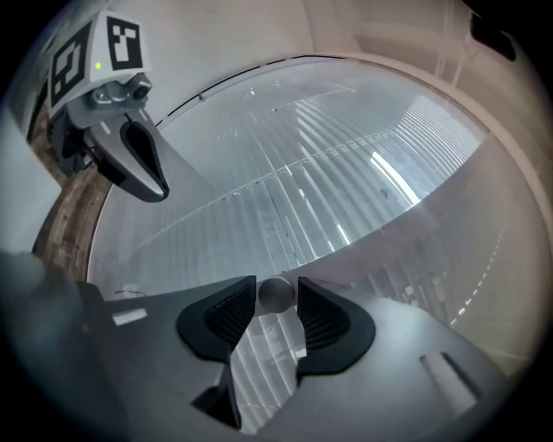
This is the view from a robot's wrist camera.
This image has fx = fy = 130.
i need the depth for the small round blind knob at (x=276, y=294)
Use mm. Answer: About 99 mm.
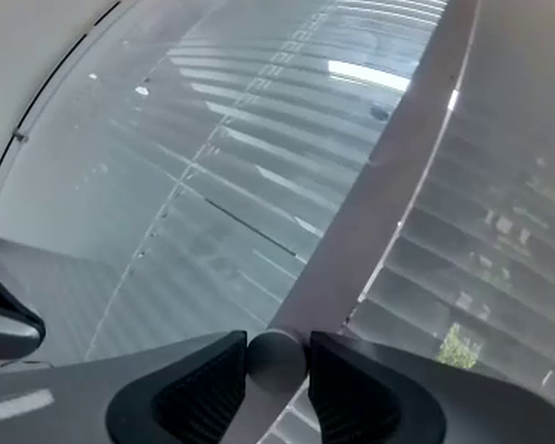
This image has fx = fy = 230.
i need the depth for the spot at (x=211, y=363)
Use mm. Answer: About 71 mm.
